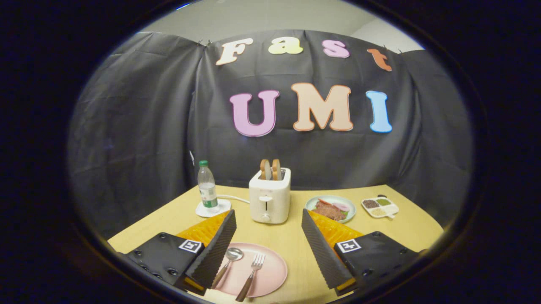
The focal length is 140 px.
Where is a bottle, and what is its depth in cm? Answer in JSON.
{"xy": [205, 178], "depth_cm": 43.6}
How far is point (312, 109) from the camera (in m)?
0.694
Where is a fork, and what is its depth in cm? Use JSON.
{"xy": [260, 256], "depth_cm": 26.0}
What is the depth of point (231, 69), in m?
0.708
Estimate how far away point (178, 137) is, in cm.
74.7
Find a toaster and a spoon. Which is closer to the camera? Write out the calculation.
Toaster: at (269, 191), depth ≈ 38.8 cm
Spoon: at (233, 252), depth ≈ 26.1 cm
Comparison: 26.1 < 38.8
Answer: spoon
